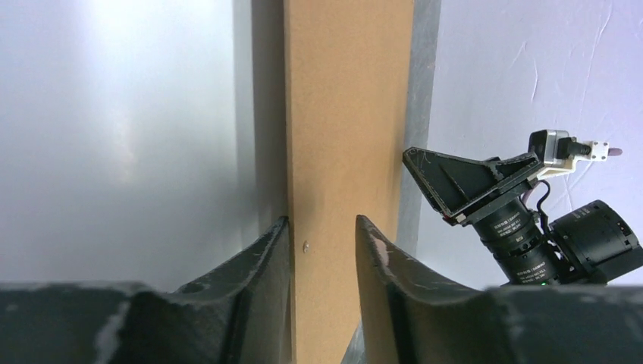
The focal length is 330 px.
pixel column 616, row 161 camera range: 0.523 meters
the board seen at column 349, row 114 camera range: 0.227 meters
pixel column 72, row 90 camera range: 0.083 meters
pixel column 8, row 172 camera range: 0.074 meters
